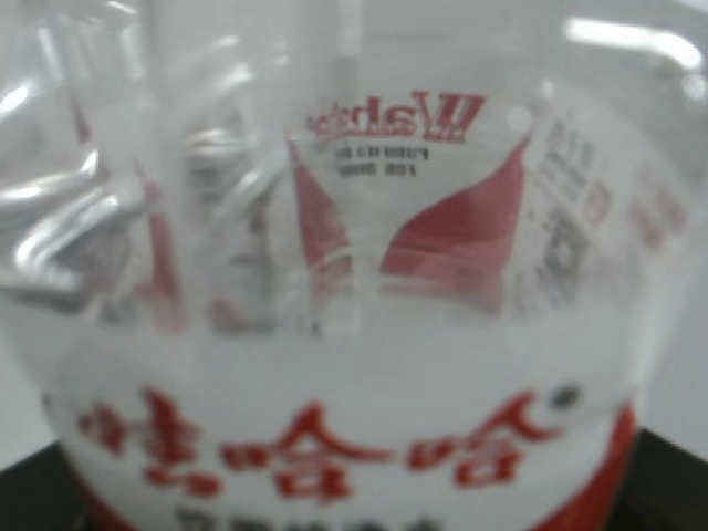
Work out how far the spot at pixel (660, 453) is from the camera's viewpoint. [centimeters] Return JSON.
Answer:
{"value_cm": 6.9}
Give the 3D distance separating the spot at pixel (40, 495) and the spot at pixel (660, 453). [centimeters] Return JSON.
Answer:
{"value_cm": 7.5}
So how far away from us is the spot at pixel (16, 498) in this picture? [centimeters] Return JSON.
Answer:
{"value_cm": 6.1}
